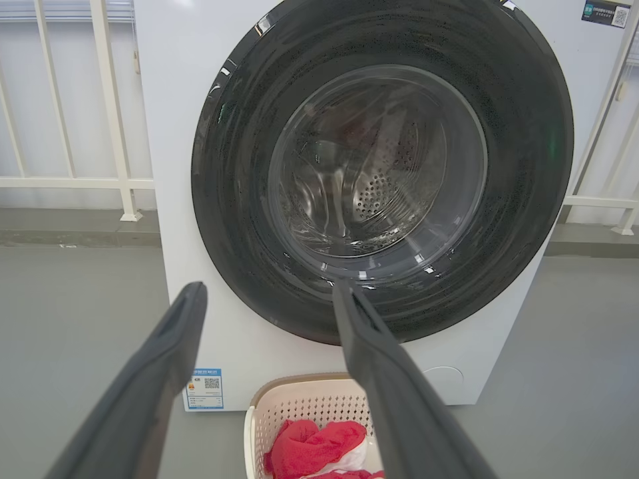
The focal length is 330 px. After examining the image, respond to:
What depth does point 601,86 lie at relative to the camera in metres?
0.43

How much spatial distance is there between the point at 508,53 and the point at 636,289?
4.057 feet

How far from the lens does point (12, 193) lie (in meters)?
1.08

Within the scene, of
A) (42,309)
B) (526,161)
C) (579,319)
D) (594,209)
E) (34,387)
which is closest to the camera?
(526,161)

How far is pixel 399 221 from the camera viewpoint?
20.16 inches

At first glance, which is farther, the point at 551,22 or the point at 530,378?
the point at 530,378

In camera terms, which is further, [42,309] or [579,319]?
[579,319]

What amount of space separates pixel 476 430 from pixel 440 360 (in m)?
0.16

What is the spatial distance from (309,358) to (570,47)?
1.800ft

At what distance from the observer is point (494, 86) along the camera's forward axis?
0.38 m

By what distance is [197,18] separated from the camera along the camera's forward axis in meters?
0.31

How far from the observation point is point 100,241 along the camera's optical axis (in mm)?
1062

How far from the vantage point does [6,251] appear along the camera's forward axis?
0.99 metres

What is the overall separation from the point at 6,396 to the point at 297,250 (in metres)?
0.65

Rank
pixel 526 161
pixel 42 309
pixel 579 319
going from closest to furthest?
pixel 526 161
pixel 42 309
pixel 579 319

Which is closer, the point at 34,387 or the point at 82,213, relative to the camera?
the point at 34,387

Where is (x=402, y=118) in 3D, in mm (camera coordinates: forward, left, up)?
(424, -102, 152)

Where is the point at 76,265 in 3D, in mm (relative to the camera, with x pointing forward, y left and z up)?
(974, 784, -85)

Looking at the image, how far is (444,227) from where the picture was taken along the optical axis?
0.50 metres

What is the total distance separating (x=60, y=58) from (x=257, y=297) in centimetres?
104.6

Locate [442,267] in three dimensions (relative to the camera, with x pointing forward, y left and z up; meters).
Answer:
(0.494, -0.172, -0.040)

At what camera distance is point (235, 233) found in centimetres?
40.2

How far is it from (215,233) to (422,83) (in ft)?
0.98
